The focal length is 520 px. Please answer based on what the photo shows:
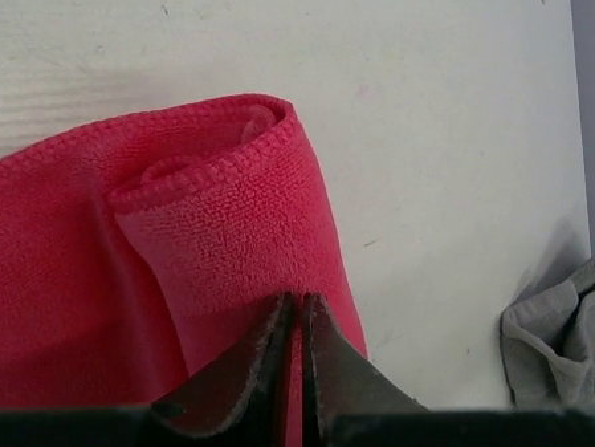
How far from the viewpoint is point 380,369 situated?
0.965 ft

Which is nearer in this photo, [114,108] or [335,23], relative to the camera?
[114,108]

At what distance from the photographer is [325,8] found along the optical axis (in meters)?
0.26

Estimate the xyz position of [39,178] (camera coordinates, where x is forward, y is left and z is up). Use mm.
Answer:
(157, 76, 13)

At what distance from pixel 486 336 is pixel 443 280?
84 millimetres

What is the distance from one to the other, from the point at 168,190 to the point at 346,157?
0.15 m

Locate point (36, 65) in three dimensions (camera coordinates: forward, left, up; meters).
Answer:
(0.166, 0.082, 0.050)

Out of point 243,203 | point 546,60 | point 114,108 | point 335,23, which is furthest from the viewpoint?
point 546,60

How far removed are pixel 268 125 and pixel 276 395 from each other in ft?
0.34

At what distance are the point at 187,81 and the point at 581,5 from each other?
1.765ft

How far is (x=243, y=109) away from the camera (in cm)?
17.1

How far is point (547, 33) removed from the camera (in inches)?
18.79

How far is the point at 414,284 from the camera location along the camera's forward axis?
0.32 metres

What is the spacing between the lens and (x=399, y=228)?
306 millimetres

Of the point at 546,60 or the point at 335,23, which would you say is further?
the point at 546,60

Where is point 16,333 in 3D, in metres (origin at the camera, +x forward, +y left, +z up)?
(0.157, 0.083, -0.033)

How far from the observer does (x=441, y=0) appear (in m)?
0.34

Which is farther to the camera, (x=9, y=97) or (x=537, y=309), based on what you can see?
(x=537, y=309)

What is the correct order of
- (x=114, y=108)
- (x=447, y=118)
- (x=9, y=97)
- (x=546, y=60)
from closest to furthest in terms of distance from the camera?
(x=9, y=97) → (x=114, y=108) → (x=447, y=118) → (x=546, y=60)

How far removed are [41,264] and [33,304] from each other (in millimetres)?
12

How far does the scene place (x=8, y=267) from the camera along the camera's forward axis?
155 millimetres

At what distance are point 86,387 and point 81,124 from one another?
0.285 feet

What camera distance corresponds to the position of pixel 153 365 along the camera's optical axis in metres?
0.18
